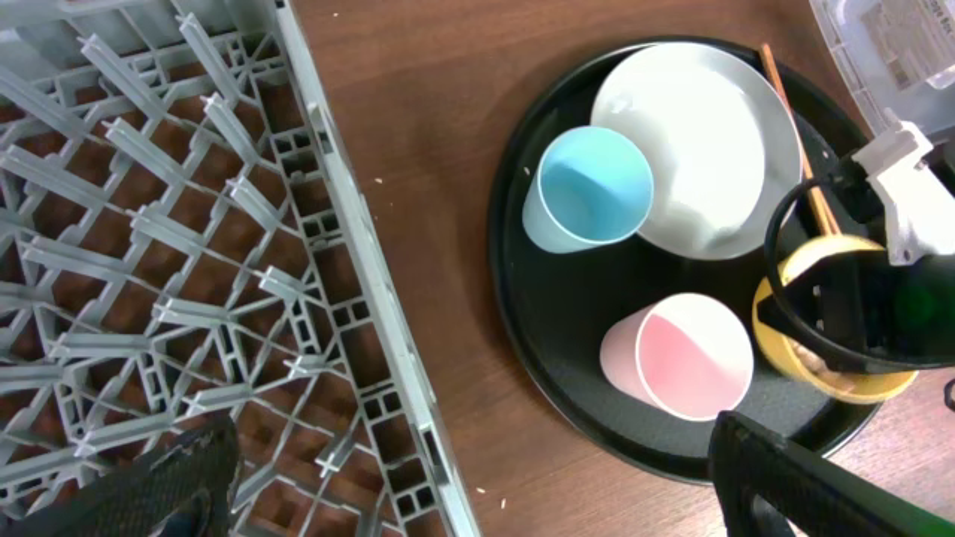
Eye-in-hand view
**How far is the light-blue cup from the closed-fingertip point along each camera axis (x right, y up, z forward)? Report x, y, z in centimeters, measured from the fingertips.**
8.3, 8.4, 26.5

